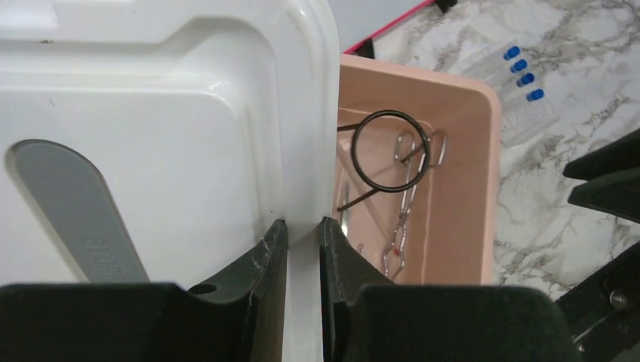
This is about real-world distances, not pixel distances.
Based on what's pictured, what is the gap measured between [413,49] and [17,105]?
457mm

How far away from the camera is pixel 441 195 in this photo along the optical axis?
39.4 cm

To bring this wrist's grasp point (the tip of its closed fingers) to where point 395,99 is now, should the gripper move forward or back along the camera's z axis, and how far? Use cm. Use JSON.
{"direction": "forward", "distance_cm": 20.8}

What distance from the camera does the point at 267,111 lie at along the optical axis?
0.427ft

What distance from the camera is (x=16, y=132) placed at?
5.07 inches

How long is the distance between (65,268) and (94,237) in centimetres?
2.8

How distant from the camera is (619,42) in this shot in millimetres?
533

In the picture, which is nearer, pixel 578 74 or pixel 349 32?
pixel 349 32

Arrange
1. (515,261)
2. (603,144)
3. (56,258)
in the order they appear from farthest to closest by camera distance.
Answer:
1. (603,144)
2. (515,261)
3. (56,258)

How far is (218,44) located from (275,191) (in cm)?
6.2

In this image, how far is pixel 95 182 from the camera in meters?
0.142

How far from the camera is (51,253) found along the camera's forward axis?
159 millimetres

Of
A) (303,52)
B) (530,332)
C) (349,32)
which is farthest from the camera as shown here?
(349,32)

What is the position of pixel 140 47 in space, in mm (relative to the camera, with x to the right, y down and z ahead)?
(-65, -49, 115)

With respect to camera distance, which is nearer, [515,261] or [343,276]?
[343,276]

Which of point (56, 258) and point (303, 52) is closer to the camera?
point (303, 52)

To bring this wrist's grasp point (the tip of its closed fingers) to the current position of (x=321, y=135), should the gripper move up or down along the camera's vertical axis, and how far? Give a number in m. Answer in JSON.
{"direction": "up", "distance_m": 0.038}

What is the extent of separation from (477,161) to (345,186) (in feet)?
0.553

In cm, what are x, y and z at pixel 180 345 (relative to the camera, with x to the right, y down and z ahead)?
(-1.6, 1.8, 3.6)

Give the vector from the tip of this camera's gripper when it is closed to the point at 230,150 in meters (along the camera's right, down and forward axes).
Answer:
(-0.032, -0.033, -0.011)

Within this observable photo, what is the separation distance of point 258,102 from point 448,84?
246 mm

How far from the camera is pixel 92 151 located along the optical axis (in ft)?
0.440

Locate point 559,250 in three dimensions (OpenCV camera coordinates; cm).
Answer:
(35.9, 9.9, 49.1)

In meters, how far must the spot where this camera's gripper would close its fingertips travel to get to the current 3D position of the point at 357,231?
0.300

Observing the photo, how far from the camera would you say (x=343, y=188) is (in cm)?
44.1

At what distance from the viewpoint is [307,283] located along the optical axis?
6.05 inches

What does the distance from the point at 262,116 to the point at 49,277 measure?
0.142m
